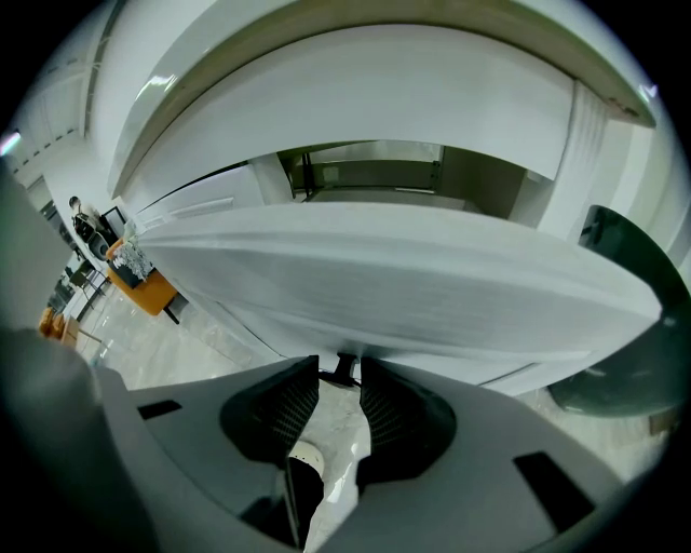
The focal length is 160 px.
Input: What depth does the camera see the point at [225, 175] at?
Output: The camera is 14 centimeters from the point at [225, 175].
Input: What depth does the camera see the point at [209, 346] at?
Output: The camera is 65 centimeters from the point at [209, 346].
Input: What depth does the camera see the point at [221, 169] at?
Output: The camera is 13 centimeters from the point at [221, 169].
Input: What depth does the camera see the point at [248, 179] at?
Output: The camera is 14 centimeters from the point at [248, 179].
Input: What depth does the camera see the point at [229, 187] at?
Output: The camera is 15 centimeters from the point at [229, 187].
